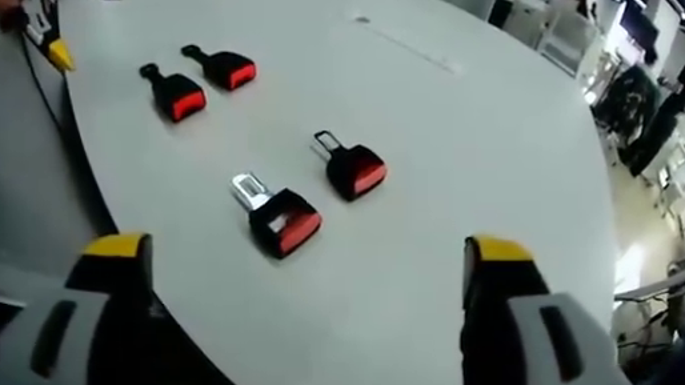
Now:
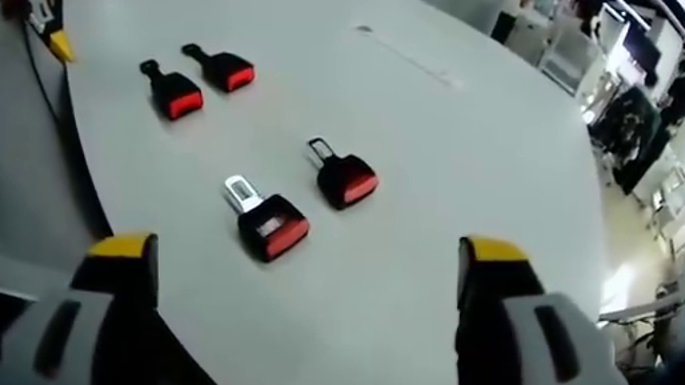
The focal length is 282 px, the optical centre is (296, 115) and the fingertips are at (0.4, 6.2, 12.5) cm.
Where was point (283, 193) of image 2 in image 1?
[292, 187]
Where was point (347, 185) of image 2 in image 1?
[356, 176]
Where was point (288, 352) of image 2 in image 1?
[305, 349]
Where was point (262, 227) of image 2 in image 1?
[273, 222]
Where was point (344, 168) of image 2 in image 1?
[352, 159]
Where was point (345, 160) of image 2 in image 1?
[353, 151]
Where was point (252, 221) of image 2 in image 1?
[263, 218]
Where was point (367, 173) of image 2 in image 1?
[375, 163]
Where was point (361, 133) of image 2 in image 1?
[366, 124]
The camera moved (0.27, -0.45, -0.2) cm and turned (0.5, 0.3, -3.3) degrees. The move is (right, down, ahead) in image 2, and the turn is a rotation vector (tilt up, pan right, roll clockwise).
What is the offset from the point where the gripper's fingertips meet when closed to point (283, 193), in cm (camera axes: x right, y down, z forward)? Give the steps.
Same point in image 1: (292, 187)
Lens distortion: small
Without the rotation = (292, 187) rotated by (-0.5, -0.3, 3.3) degrees = (286, 189)
Disparity in y = 189 - 193 = -4 px, too small to triangulate
Depth by eye ~ 27.1 cm
Right of the camera ~ -1.3 cm
Down from the camera ~ 7.8 cm
Offset = (right, down, depth) - fingertips = (-1.3, 7.8, 27.1) - (0.4, 6.2, 12.5) = (-1.7, 1.6, 14.6) cm
Is that point where the fingertips would close? no
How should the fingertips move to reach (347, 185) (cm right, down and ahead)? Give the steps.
Same point in image 1: (356, 176)
Lens distortion: small
Without the rotation = (356, 176) rotated by (-0.5, -0.3, 3.3) degrees = (351, 182)
Disparity in x = 351 - 347 = 4 px, too small to triangulate
Depth by eye ~ 25.7 cm
Right of the camera ~ 4.8 cm
Down from the camera ~ 6.7 cm
Offset = (right, down, depth) - fingertips = (4.8, 6.7, 25.7) - (0.4, 6.2, 12.5) = (4.4, 0.5, 13.2) cm
Is that point where the fingertips would close? no
